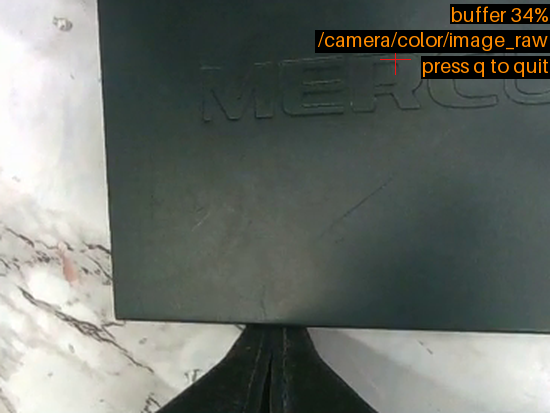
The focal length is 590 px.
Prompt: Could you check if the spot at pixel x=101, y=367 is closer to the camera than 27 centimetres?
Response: Yes.

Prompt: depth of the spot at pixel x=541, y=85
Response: Depth: 10.7 centimetres.

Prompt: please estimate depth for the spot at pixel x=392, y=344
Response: Roughly 14.3 centimetres from the viewpoint.

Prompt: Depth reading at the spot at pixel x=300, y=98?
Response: It's roughly 12.3 centimetres from the lens.

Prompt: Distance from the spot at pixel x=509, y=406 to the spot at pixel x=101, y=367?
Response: 11.1 centimetres or so.

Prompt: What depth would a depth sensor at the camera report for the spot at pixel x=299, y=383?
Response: Estimated at 9.3 centimetres.

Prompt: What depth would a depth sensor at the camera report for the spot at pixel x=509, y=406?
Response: Roughly 13.6 centimetres from the viewpoint.

